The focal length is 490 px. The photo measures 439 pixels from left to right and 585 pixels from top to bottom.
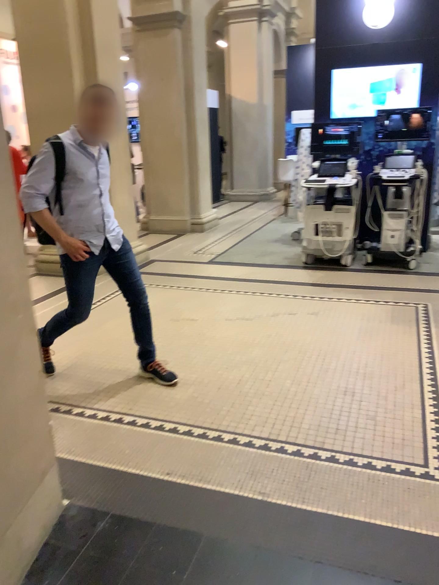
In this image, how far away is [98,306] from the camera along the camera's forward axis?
4461mm

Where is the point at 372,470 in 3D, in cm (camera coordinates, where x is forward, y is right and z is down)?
(213, 67, 81)

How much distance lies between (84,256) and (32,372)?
111 cm

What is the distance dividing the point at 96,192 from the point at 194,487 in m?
1.62

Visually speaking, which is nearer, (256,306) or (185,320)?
(185,320)

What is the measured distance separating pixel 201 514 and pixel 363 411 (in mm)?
1094

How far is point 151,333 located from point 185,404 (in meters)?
1.12

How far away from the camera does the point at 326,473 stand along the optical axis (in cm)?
212

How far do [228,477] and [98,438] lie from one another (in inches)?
28.3

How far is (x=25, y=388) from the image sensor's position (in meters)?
1.67

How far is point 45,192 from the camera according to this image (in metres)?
2.56

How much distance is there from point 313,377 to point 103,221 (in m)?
1.55

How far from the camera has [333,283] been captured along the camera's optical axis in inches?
189

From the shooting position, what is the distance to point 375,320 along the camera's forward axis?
3.89 metres

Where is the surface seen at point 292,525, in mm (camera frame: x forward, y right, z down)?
(1834, 278, 898)

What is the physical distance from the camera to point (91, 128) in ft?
8.46

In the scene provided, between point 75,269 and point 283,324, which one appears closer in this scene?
point 75,269

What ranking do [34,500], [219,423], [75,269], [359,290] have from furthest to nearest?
[359,290], [75,269], [219,423], [34,500]

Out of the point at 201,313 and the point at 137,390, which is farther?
the point at 201,313

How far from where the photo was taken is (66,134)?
8.49 ft

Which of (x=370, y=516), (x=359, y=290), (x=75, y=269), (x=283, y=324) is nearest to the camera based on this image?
(x=370, y=516)

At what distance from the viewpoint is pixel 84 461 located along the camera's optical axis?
88.7 inches

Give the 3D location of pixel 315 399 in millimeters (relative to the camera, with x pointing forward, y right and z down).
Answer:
(2709, 537, 630)
